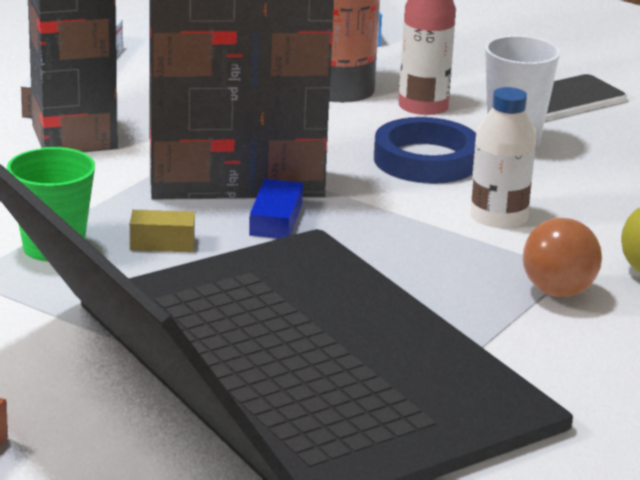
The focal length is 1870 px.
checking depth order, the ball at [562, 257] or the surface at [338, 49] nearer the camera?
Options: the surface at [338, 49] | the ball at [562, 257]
the ball at [562, 257]
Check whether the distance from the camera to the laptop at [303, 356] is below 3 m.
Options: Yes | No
Yes
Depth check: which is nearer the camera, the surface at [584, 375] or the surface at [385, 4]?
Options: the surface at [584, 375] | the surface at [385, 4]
the surface at [584, 375]
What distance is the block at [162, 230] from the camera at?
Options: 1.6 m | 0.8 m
1.6 m
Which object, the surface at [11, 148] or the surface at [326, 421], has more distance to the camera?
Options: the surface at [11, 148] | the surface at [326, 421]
the surface at [11, 148]
